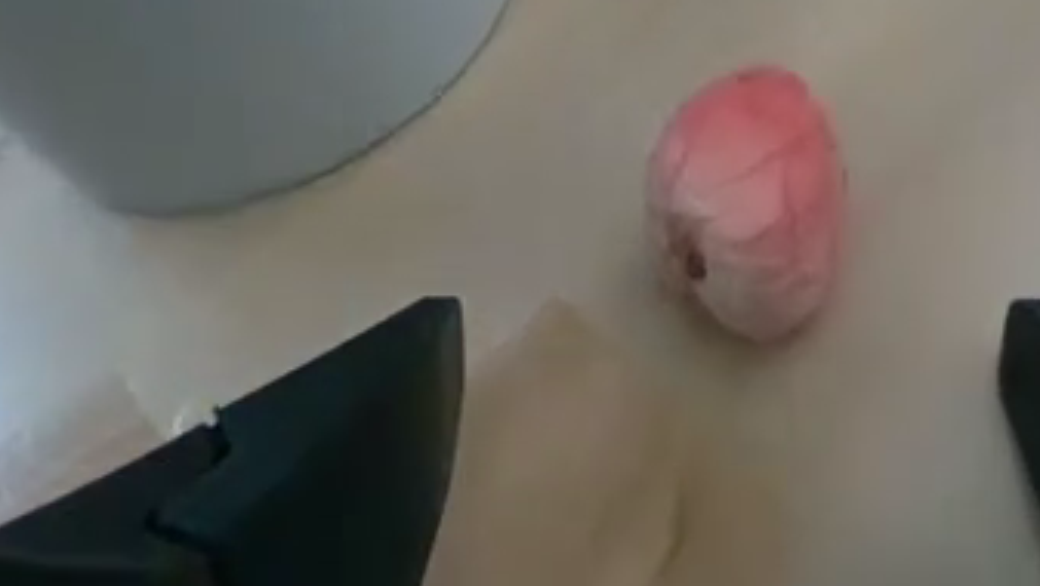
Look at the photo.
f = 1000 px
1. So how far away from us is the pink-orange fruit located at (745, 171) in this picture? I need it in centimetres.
11.2 cm
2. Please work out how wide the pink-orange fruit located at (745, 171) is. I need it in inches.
0.9 in
